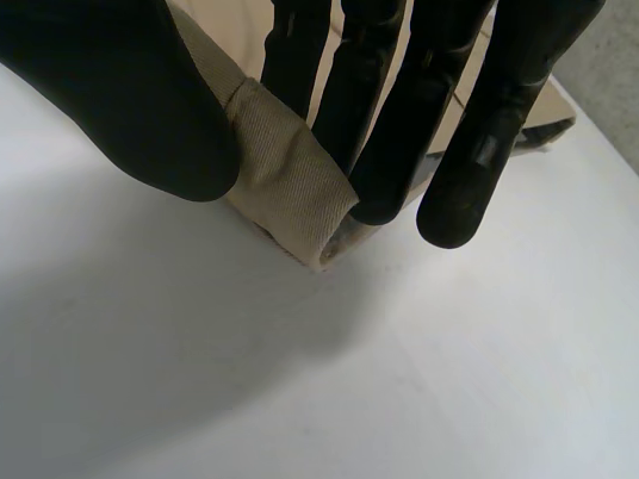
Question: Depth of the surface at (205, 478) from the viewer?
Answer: 10.9 cm

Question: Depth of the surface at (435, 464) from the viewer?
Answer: 15.1 cm

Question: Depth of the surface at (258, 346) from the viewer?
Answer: 13.6 cm

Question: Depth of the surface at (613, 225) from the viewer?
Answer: 40.5 cm

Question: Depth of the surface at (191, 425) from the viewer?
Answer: 11.4 cm

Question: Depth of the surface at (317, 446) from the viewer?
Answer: 13.0 cm

